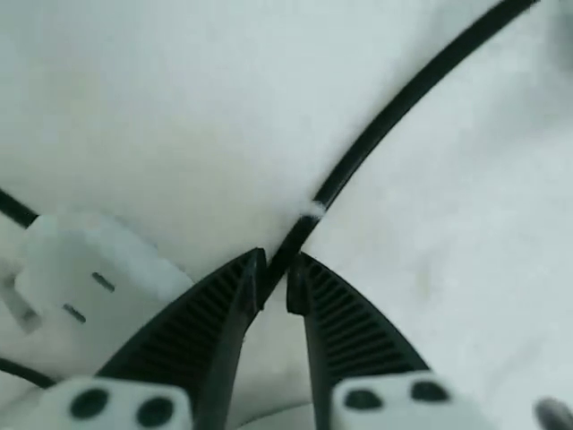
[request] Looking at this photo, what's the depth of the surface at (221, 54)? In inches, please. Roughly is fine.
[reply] 4 inches
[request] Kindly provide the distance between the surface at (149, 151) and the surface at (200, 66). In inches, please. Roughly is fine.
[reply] 1 inch
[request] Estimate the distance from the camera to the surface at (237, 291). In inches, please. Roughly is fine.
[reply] 4 inches
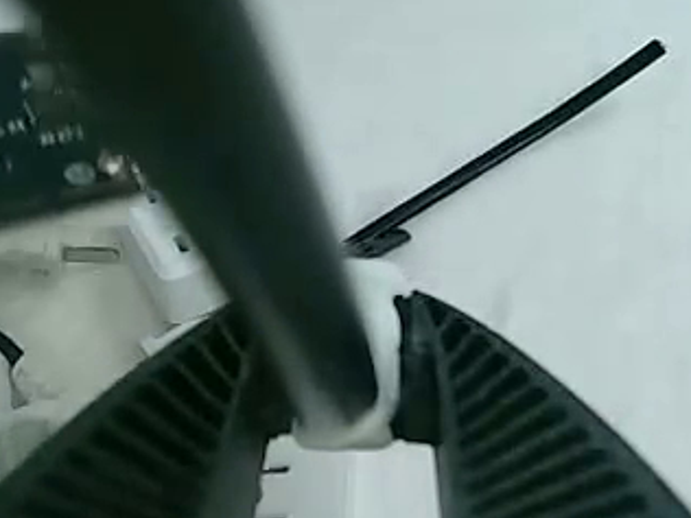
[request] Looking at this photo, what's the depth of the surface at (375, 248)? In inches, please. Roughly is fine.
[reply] 11 inches
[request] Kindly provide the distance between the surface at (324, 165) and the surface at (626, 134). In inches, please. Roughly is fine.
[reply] 3 inches
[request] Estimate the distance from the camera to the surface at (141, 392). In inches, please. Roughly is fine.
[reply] 4 inches
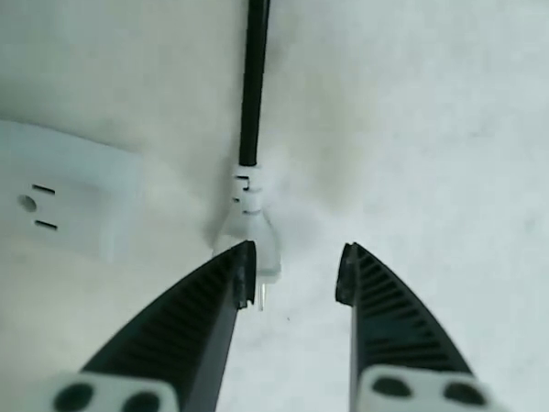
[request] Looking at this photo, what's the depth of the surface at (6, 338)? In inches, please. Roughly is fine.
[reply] 7 inches
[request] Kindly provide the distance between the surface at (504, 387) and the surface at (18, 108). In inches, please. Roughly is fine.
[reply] 8 inches
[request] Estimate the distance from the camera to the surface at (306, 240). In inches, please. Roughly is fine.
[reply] 5 inches
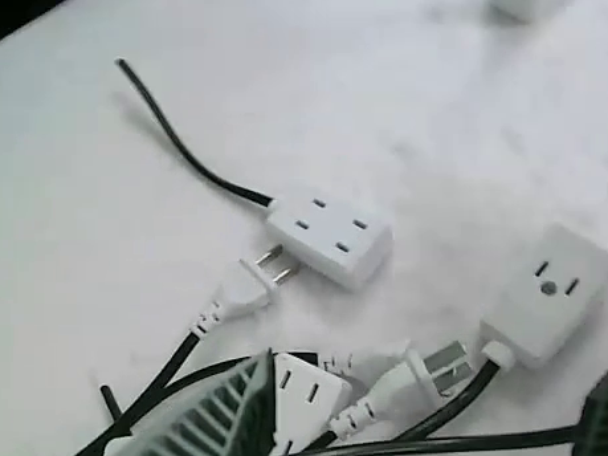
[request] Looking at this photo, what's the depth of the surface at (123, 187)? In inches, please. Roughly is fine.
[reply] 12 inches
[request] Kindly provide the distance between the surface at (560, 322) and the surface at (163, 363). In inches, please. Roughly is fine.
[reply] 6 inches
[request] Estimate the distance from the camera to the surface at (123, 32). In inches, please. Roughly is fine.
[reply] 14 inches
